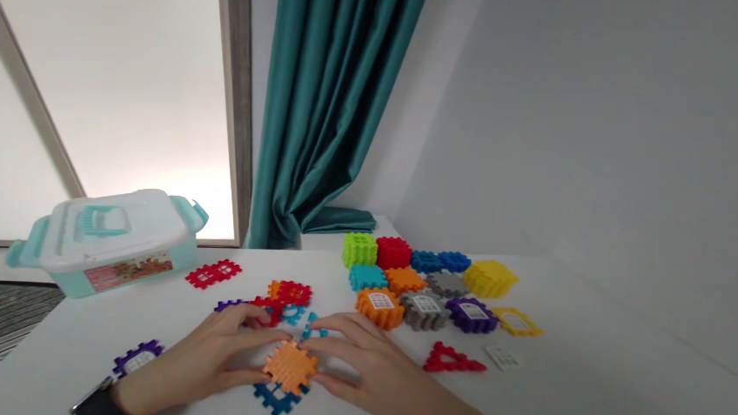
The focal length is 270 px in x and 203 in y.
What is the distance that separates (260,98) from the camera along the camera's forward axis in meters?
0.828

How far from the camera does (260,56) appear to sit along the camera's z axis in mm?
759

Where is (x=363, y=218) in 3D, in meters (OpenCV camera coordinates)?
(-0.026, 0.057, 1.163)

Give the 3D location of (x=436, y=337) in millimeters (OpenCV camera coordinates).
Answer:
(86, 240, 449)

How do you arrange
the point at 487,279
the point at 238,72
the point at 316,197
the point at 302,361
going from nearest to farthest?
the point at 302,361 < the point at 487,279 < the point at 238,72 < the point at 316,197

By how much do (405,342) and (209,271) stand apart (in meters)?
0.334

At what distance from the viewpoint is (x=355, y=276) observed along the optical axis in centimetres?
48.6

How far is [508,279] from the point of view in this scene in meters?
0.547

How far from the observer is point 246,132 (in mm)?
902

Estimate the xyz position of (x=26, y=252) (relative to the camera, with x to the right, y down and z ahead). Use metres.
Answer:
(-0.442, 0.085, 0.249)

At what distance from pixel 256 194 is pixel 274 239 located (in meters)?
0.369

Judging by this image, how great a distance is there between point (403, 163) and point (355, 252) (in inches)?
31.42

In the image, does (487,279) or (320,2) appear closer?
(487,279)

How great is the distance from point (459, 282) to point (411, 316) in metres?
0.141

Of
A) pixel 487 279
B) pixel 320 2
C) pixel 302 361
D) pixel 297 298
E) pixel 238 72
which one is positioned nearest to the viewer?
pixel 302 361

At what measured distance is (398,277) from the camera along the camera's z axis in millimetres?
505

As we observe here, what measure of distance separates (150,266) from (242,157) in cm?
71.3

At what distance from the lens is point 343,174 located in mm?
1014

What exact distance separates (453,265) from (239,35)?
0.984 metres

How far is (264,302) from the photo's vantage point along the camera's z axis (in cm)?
40.7

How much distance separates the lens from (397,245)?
0.548 meters

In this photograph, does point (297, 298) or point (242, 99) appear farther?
point (242, 99)
